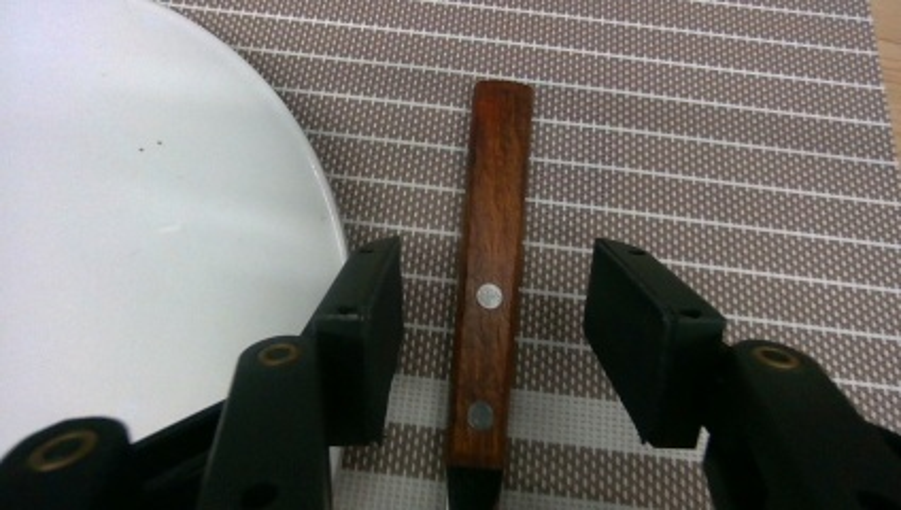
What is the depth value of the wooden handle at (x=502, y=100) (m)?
0.125 m

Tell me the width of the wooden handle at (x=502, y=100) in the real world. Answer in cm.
1.4 cm

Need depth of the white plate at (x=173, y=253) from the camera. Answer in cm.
11.5 cm

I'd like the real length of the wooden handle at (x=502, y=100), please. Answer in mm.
96 mm

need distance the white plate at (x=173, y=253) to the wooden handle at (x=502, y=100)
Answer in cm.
9.4 cm

